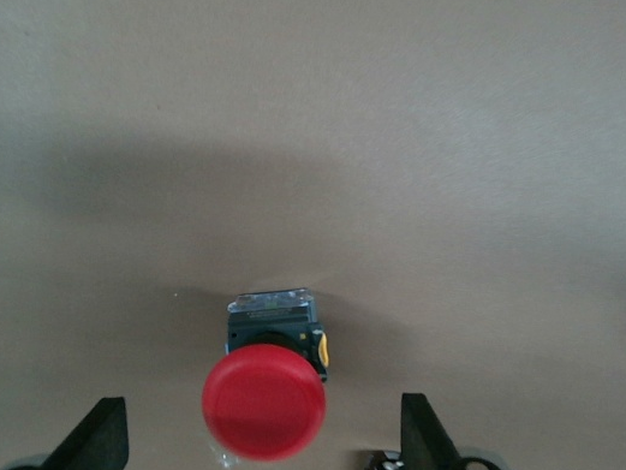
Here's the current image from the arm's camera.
sensor-to-red-capped push-button at <264, 399> distance (millimetres): 139
point <261, 381> vs point <95, 31> nearer: point <261, 381>
3D dist the red-capped push-button at <264, 399> to point <261, 381> (millimetres): 6
depth reading for point <524, 94> (millimetres): 202
camera-to-point <619, 250> distance (millimetres): 215
point <524, 94> → point <95, 31> length (millimetres): 185
point <449, 64> camera depth (millimetres): 199
